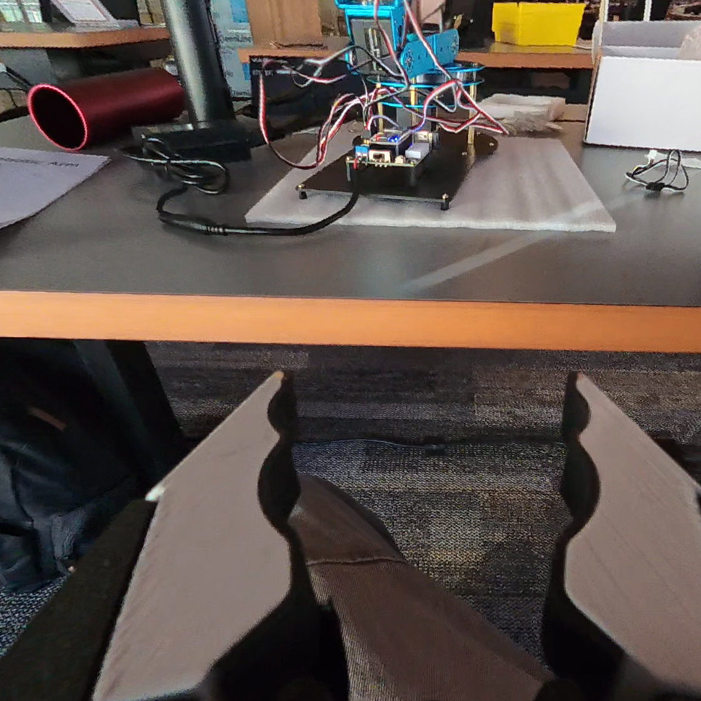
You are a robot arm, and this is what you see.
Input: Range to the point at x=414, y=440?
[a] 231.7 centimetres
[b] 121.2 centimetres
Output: [b] 121.2 centimetres
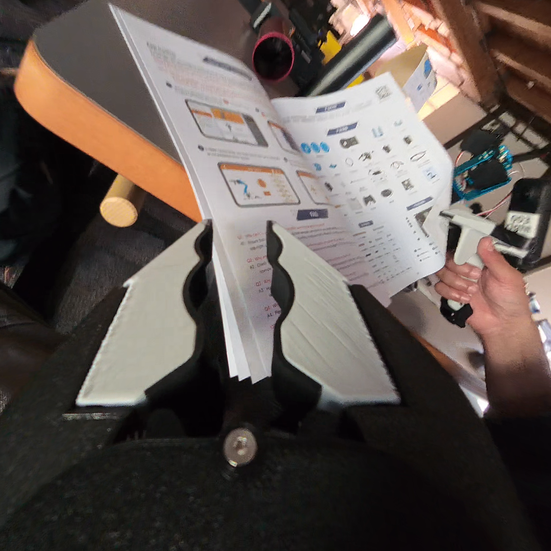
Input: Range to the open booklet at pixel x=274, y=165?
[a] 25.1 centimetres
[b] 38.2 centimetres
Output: [a] 25.1 centimetres
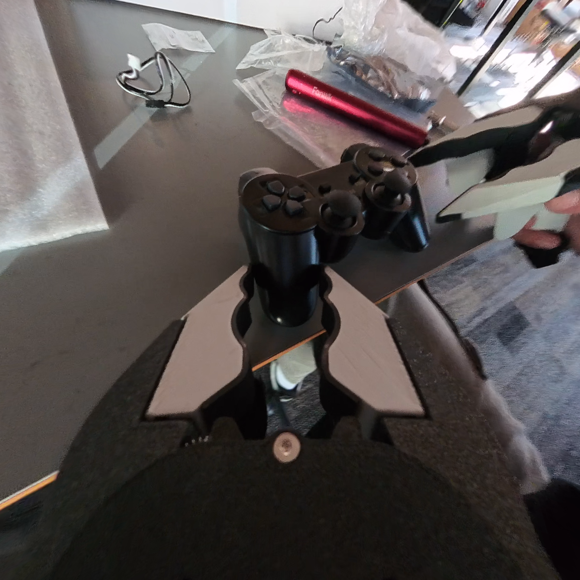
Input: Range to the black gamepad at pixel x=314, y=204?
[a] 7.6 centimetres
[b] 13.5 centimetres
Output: [b] 13.5 centimetres
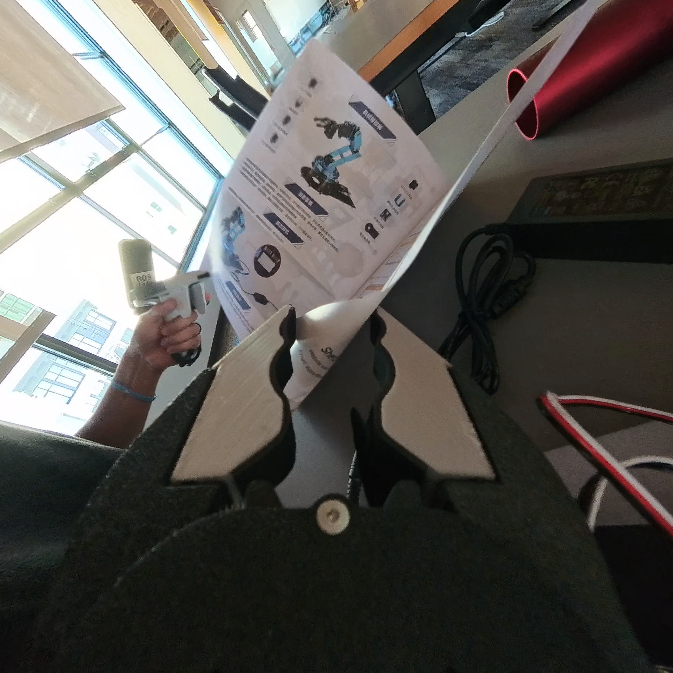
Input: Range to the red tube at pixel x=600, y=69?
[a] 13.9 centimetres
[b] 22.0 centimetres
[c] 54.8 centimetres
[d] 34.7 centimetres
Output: [b] 22.0 centimetres
